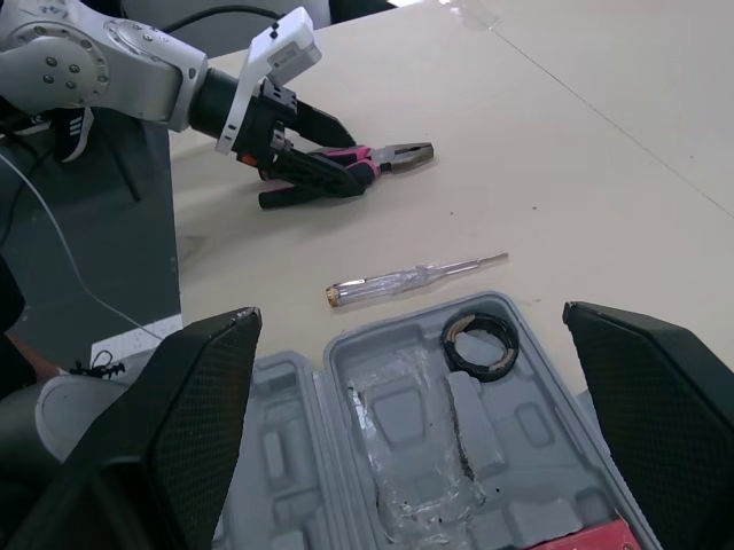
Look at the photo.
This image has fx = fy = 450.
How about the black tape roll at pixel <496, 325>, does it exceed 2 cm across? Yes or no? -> yes
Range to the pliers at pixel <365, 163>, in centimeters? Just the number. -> 38.1
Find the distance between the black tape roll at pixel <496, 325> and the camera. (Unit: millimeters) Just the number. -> 274
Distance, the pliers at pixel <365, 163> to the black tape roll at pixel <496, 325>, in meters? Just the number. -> 0.184
